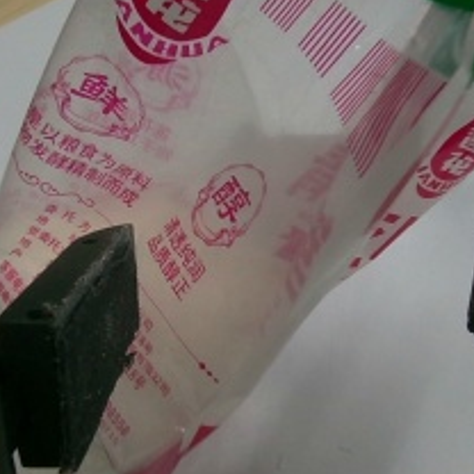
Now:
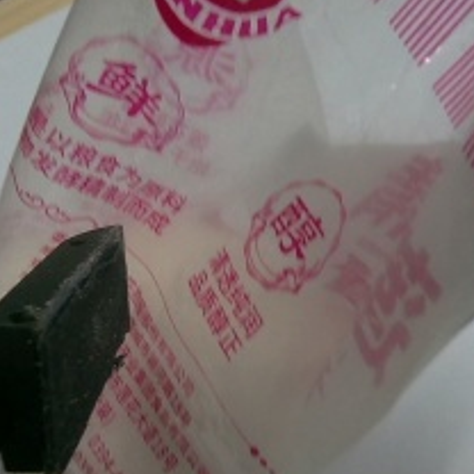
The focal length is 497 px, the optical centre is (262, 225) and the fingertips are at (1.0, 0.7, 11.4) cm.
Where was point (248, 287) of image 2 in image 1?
[194, 244]
